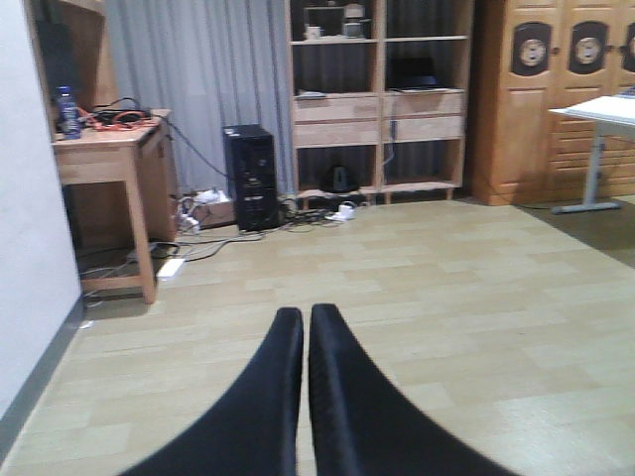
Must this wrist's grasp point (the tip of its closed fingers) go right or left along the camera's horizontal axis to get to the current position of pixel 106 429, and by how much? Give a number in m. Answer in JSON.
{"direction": "left", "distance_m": 0.573}

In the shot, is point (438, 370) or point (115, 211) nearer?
point (438, 370)

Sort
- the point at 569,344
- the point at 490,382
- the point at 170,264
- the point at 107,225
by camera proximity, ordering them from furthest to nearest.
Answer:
1. the point at 107,225
2. the point at 170,264
3. the point at 569,344
4. the point at 490,382

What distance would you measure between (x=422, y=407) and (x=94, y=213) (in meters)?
2.075

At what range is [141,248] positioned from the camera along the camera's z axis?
2.072 meters

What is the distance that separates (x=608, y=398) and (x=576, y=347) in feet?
0.899

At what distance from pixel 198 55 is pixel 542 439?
2.963 meters

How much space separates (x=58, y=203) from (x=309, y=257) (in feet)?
4.021

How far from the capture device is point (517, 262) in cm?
245.9

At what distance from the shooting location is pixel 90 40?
9.340 feet

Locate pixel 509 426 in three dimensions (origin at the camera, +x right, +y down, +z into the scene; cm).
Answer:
(57.0, 59.1, 139.1)

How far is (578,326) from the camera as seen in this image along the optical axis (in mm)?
1876

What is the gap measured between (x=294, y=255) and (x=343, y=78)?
146.0 cm

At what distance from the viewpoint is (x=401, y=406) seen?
0.076 m

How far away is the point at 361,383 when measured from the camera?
0.270ft

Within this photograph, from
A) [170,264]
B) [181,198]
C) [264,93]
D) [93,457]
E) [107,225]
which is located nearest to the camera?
[93,457]

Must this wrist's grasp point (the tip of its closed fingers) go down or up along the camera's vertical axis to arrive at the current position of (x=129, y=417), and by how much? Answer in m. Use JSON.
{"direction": "down", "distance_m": 0.567}

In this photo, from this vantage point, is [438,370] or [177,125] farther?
[177,125]

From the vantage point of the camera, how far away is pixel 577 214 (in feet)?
10.224

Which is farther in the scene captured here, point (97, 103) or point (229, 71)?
point (229, 71)

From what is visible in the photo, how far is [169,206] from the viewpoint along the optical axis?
2.803 meters

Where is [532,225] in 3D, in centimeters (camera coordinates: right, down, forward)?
(135.1, 5.4, 295.5)

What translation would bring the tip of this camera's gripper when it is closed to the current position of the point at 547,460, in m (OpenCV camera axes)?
(0.619, 0.598, 1.153)

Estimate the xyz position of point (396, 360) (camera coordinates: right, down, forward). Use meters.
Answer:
(0.310, 0.497, 1.698)

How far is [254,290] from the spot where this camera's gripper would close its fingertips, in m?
2.156

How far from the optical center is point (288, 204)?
349.0cm

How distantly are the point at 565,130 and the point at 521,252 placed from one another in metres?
1.170
